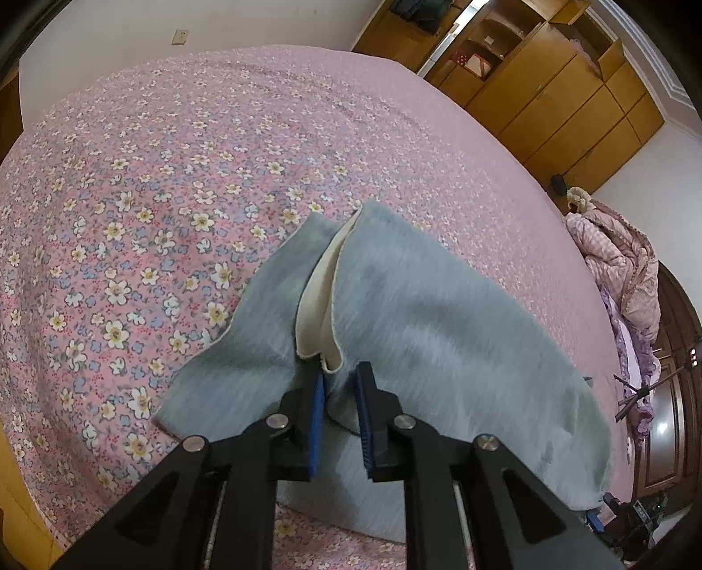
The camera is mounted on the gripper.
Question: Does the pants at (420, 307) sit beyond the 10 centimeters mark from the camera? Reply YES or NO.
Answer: YES

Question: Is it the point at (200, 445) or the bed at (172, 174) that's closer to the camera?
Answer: The point at (200, 445).

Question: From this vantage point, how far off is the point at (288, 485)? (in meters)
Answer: Somewhere near 0.084 meters.

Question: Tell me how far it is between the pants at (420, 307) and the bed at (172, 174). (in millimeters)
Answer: Around 168 millimeters, point to point.

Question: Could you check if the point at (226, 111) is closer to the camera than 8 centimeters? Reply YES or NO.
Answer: NO

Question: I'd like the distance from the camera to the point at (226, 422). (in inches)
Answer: It's roughly 3.4 inches from the lens.

